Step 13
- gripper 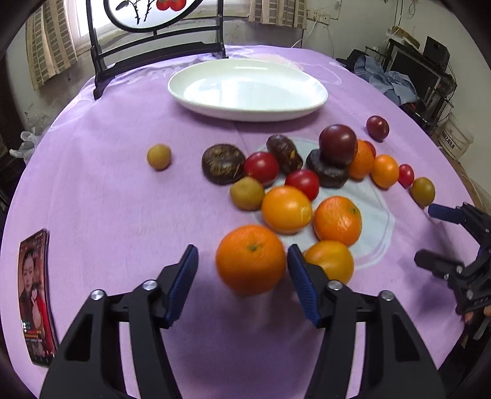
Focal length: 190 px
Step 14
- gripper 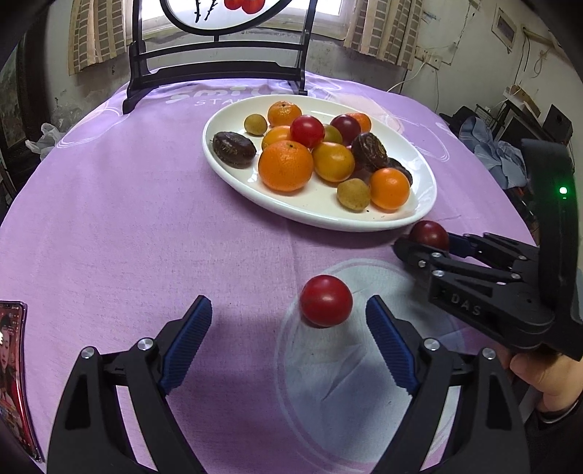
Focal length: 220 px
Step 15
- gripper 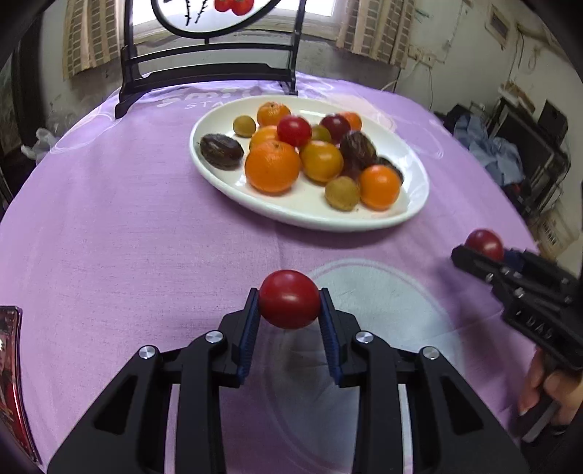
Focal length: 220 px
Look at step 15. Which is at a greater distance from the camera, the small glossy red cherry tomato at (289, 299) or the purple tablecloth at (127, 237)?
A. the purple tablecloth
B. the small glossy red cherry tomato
A.
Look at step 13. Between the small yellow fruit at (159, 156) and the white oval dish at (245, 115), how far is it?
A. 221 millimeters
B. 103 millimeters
B.
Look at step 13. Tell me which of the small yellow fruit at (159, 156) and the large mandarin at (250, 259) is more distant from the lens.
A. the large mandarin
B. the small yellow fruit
B.
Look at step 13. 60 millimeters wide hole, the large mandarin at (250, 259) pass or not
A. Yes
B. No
A.
